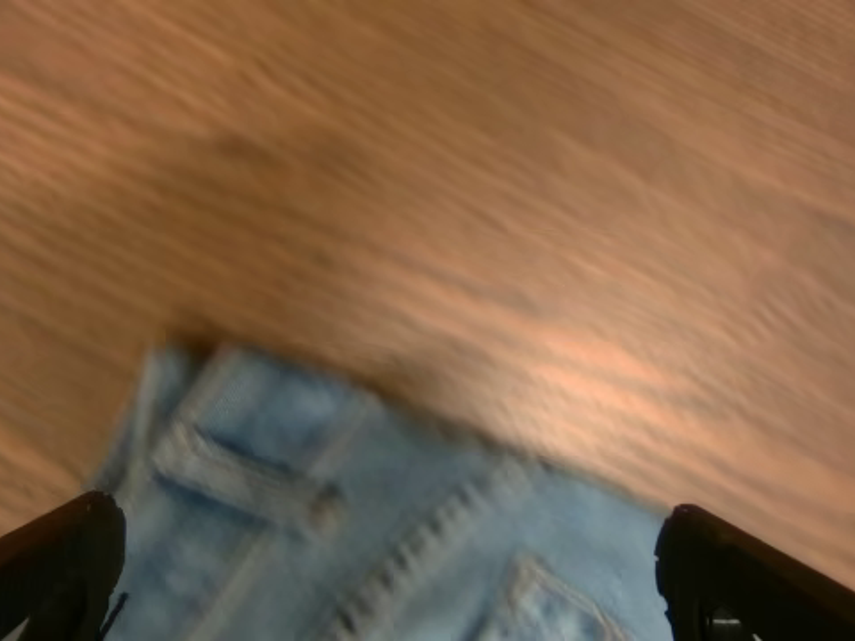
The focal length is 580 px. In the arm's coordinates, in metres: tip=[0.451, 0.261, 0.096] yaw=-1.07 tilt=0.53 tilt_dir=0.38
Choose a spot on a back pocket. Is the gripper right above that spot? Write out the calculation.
Back pocket: pixel (542, 613)
Going straight down, the gripper lands at: (370, 441)
Offset right in the picture ~ 0.059 m
Offset up in the picture ~ -0.059 m
Picture right, in the arm's axes = (cos(yaw), sin(yaw)) = (cos(-1.07), sin(-1.07)) = (0.480, -0.877)
Picture up, in the arm's axes = (-sin(yaw), cos(yaw)) = (0.877, 0.480)
Move = offset right * picture right + offset up * picture up = 0.059 * (0.480, -0.877) + (-0.059) * (0.877, 0.480) = (-0.023, -0.080) m
Goal = tip + move = (0.451, 0.261) + (-0.023, -0.080) = (0.428, 0.181) m
Length of the move = sqrt((-0.023)**2 + (-0.080)**2) = 0.083 m
Lined up (within 0.02 m)? 0.083 >= 0.02, so no
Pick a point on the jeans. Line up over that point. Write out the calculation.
Jeans: pixel (332, 551)
Going straight down, the gripper lands at: (370, 441)
Offset right in the picture ~ -0.013 m
Offset up in the picture ~ -0.035 m
Picture right, in the arm's axes = (cos(yaw), sin(yaw)) = (cos(-1.07), sin(-1.07)) = (0.480, -0.877)
Picture up, in the arm's axes = (-sin(yaw), cos(yaw)) = (0.877, 0.480)
Move = offset right * picture right + offset up * picture up = -0.013 * (0.480, -0.877) + (-0.035) * (0.877, 0.480) = (-0.037, -0.005) m
Goal = tip + move = (0.451, 0.261) + (-0.037, -0.005) = (0.414, 0.256) m
Length of the move = sqrt((-0.037)**2 + (-0.005)**2) = 0.037 m
Lined up before moving (within 0.02 m)? 0.037 >= 0.02, so no
